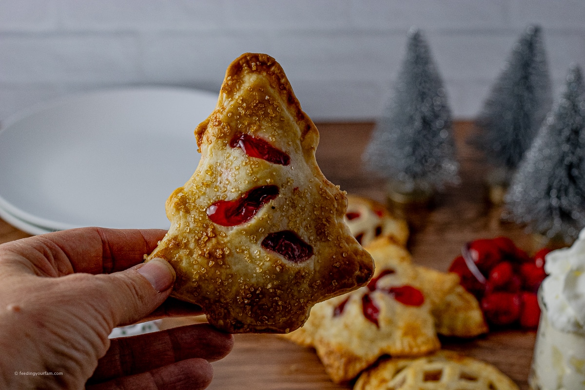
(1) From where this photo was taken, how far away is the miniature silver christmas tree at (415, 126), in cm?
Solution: 61.5 centimeters
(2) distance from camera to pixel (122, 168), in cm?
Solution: 63.0 centimeters
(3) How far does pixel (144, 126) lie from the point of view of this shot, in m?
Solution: 0.682 meters
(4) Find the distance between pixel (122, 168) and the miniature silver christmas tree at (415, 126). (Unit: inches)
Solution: 8.4 inches
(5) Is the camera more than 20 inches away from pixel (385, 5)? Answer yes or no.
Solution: Yes
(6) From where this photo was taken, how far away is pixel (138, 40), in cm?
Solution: 74.7 centimeters
